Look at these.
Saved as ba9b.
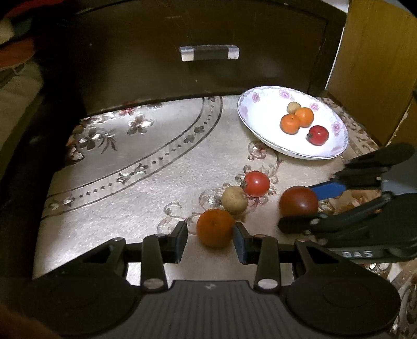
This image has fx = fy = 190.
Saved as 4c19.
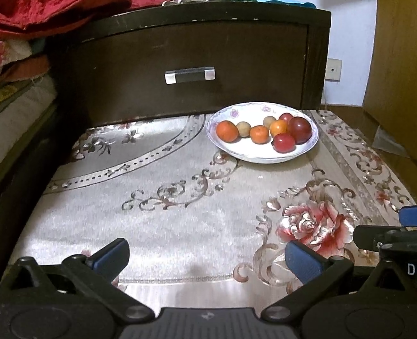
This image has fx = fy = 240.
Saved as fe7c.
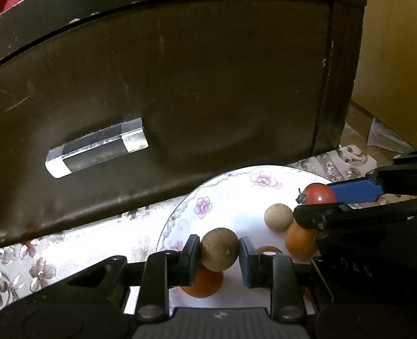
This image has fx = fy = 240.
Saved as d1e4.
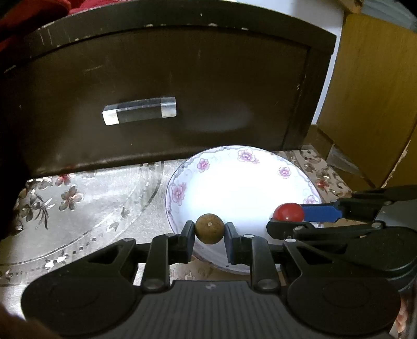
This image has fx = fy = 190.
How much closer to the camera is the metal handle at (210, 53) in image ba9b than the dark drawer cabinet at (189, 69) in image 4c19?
16.5 cm

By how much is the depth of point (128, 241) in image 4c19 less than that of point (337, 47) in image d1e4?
27.5 cm

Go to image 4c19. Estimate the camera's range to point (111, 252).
10.9 cm

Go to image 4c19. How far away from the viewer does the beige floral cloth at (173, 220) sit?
27.9 cm

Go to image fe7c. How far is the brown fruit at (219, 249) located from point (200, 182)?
12.5 cm

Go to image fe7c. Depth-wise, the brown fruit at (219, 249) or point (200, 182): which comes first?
the brown fruit at (219, 249)

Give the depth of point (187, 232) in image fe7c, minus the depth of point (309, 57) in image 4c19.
-19.5 cm

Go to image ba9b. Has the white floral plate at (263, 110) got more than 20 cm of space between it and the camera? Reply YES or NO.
YES

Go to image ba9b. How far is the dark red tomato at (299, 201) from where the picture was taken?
15.9 cm

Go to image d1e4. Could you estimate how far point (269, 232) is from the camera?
17.1 cm

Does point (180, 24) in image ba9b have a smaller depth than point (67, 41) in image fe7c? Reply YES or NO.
NO

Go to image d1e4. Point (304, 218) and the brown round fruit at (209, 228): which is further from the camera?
point (304, 218)

